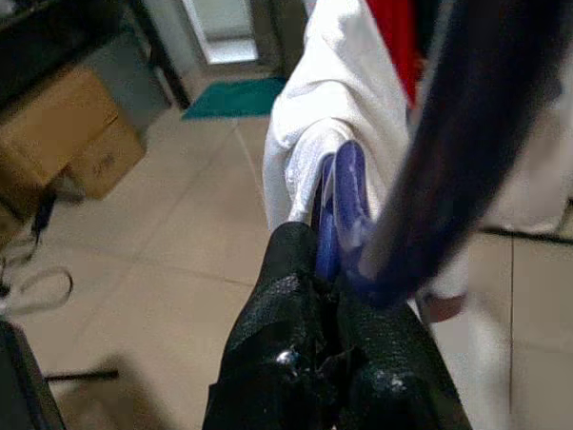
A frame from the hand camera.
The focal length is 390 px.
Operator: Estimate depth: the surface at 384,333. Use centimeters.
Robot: 6.8 cm.
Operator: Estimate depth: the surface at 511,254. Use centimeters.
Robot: 91.8 cm.
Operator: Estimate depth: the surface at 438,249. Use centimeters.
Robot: 7.8 cm.
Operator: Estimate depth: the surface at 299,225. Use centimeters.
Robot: 8.8 cm.
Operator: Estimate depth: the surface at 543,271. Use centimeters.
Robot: 87.5 cm.
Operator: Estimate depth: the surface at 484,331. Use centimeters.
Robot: 82.8 cm.
